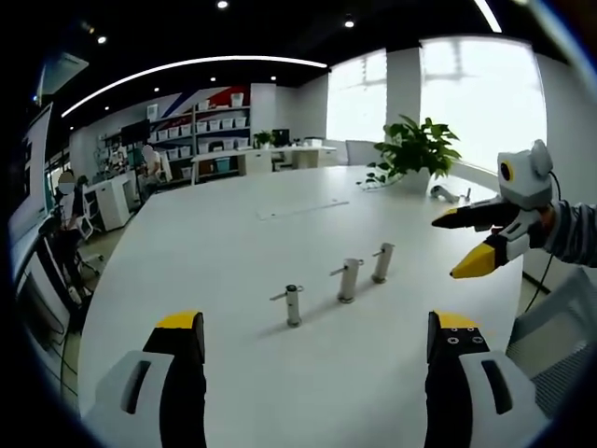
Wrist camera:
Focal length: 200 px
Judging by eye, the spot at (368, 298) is 26.8 centimeters from the camera.
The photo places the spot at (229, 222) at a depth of 48.3 centimeters.
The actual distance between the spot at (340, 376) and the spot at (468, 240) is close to 50.3 centimeters.
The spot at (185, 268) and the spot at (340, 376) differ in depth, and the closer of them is the spot at (340, 376).
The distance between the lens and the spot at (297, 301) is 20.8 centimeters.
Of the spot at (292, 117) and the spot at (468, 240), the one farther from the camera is the spot at (292, 117).
